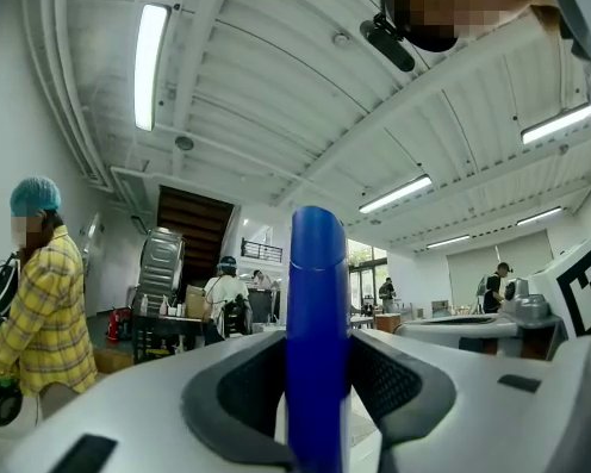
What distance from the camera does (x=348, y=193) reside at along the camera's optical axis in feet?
9.48

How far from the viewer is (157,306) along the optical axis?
187.4 cm

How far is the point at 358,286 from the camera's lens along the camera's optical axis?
5406 millimetres

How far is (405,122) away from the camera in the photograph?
1.52 metres

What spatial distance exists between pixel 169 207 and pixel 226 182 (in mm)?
1253

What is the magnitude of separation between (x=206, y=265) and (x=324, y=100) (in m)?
3.67

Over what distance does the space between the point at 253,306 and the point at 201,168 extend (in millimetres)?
2238

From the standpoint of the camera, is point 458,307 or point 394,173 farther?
point 458,307

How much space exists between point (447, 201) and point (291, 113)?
315.1cm

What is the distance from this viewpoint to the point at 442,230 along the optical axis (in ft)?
12.07

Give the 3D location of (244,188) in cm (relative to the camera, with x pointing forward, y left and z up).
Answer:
(288.5, 83.6, 78.2)

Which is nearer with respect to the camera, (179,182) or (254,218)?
(179,182)

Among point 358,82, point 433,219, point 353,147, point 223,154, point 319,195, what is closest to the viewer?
point 358,82

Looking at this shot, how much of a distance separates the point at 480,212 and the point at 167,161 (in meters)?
6.01

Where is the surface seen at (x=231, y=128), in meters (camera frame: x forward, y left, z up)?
(1.837, 0.738, 1.224)

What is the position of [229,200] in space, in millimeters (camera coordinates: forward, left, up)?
(2894, 1096, 591)

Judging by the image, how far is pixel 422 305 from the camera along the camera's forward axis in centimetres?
453.6

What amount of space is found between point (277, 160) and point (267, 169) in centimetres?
26.0

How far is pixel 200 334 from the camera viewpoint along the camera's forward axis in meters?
1.77

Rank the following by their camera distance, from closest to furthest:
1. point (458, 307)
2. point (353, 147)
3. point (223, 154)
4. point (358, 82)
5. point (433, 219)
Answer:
point (358, 82), point (353, 147), point (223, 154), point (433, 219), point (458, 307)

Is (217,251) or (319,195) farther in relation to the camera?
(217,251)

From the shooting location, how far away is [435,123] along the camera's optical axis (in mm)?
1418

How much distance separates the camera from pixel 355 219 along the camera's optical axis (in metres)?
3.79
